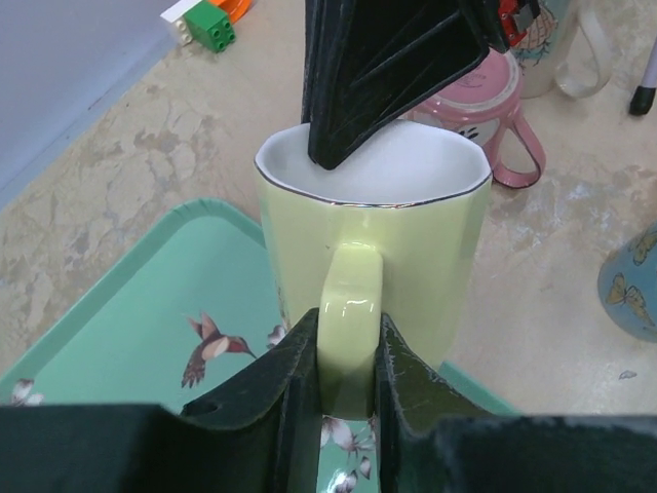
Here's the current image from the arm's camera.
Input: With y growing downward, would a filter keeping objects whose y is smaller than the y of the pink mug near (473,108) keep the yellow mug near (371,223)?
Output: no
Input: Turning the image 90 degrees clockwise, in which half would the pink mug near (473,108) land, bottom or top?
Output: bottom
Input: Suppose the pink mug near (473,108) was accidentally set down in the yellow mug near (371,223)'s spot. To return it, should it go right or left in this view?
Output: right
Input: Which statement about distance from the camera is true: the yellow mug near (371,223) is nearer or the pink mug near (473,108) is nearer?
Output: the yellow mug is nearer
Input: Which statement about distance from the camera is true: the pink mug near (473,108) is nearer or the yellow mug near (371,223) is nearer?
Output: the yellow mug is nearer
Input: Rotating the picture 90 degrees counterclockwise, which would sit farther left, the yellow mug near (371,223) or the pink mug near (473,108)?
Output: the pink mug
